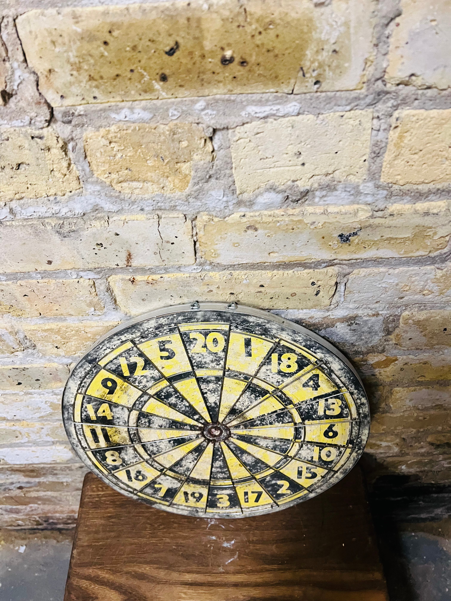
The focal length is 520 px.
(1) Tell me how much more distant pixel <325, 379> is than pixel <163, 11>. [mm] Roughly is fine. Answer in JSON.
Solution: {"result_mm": 145}
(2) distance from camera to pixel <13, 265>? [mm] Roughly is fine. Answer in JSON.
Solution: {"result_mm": 463}
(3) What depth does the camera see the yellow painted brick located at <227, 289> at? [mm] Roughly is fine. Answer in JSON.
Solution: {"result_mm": 480}
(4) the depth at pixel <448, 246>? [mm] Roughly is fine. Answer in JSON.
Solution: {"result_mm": 450}
